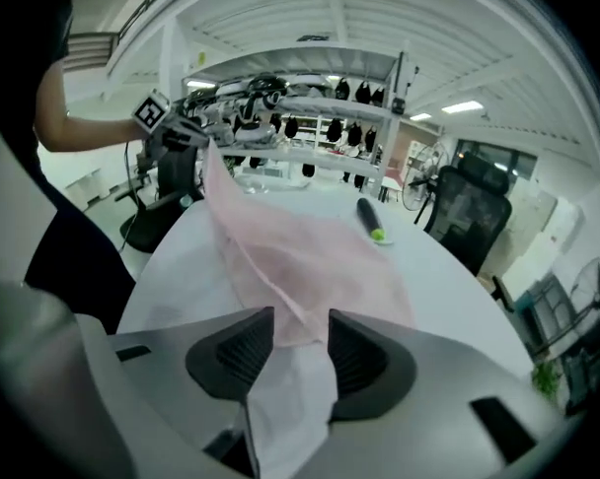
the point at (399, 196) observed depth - 124.9 inches
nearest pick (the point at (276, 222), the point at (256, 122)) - The point at (276, 222)
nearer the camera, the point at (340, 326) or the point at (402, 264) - The point at (340, 326)
